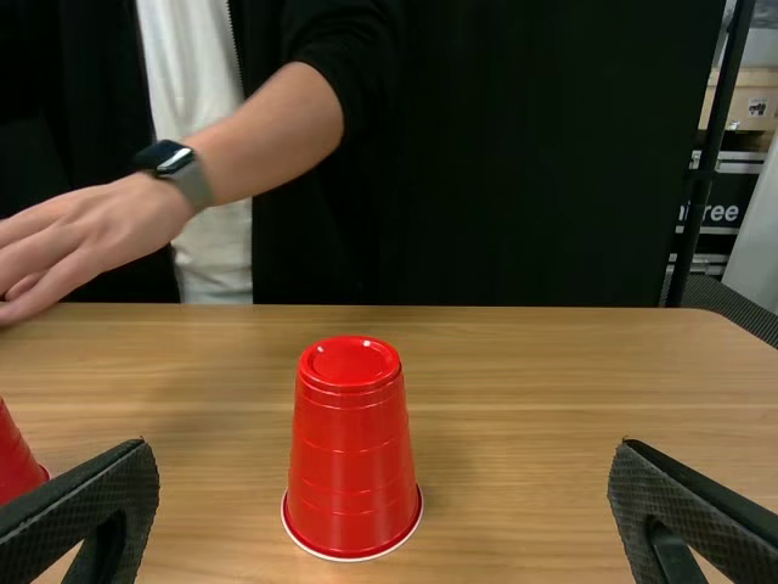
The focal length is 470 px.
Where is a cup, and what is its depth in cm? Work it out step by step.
Location: (353, 504)
Edges: (352, 336), (352, 561)
Apparent span = 561 − 336 = 225 px
Real span ≈ 13.9 cm
Depth = focal length × real span / apparent span = 470 × 13.9 / 225 = 29.0 cm
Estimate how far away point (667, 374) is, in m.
0.487
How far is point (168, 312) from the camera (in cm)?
62.0
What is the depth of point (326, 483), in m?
0.280
